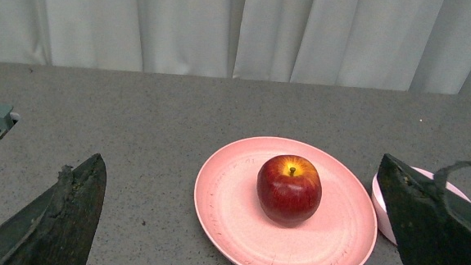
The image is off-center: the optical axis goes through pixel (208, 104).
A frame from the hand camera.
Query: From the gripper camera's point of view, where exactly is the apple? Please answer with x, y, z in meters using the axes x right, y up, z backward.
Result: 0.090, -0.088, -0.372
